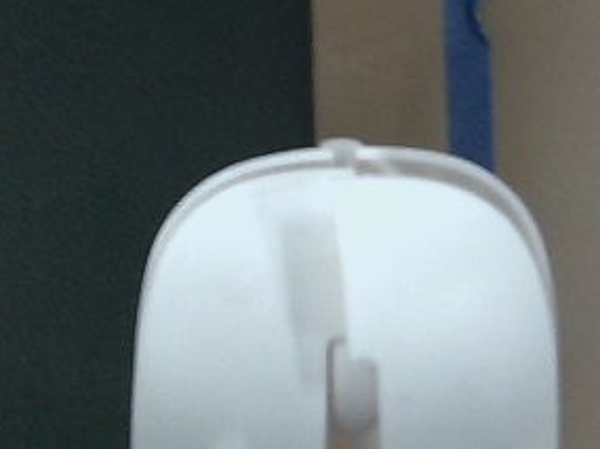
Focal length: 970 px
* **point <137, 163> distance to camera (cm):** 20.5
* **point <47, 49> distance from viewpoint (cm):** 19.7
* **point <474, 357> distance from lens (cm):** 13.0
* **point <192, 254> z-depth (cm):** 12.7
* **distant one of point <316, 340>, point <89, 116>:** point <89, 116>
* **measured depth of point <352, 277> (cm):** 12.7
